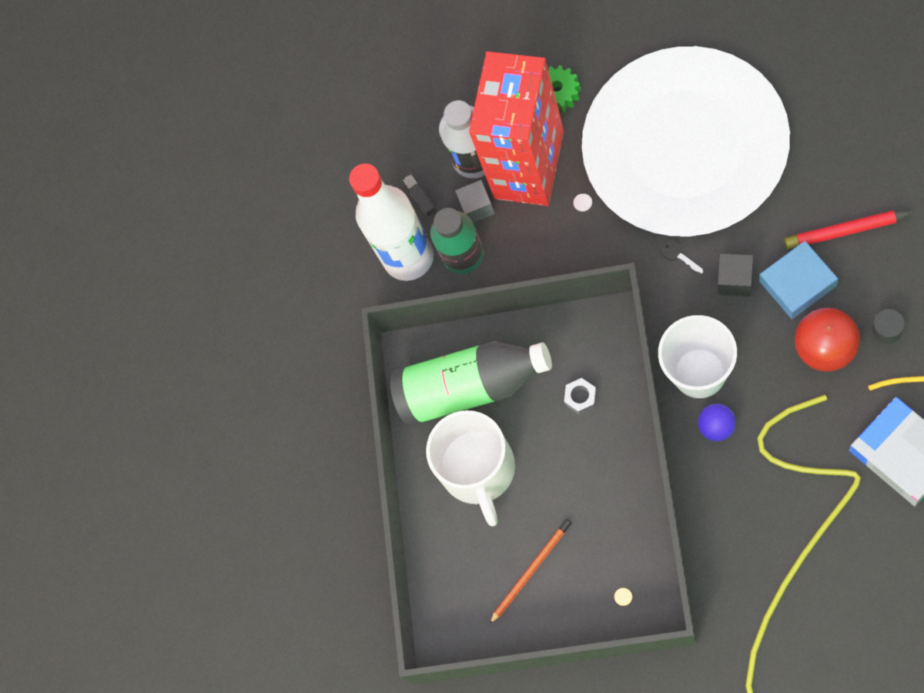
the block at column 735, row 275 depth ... 1.82 metres
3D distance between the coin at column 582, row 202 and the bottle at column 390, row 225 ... 0.25 metres
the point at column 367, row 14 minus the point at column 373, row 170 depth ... 0.32 metres
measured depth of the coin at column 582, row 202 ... 1.90 metres
